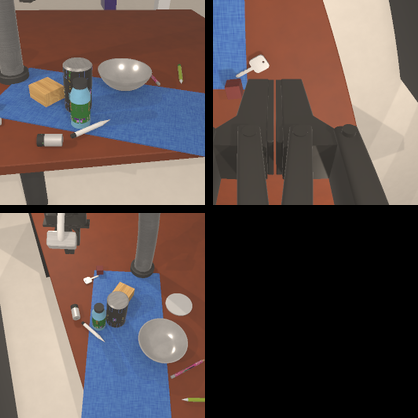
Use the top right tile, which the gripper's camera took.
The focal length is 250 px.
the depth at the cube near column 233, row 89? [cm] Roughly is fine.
40 centimeters

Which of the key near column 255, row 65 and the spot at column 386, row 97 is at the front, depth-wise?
the key near column 255, row 65

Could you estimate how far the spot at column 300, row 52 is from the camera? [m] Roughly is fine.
0.40 meters

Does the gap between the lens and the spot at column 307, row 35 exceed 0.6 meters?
no

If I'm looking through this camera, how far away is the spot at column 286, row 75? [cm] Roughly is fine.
43 centimeters

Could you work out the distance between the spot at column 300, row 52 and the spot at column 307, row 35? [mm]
32 millimeters

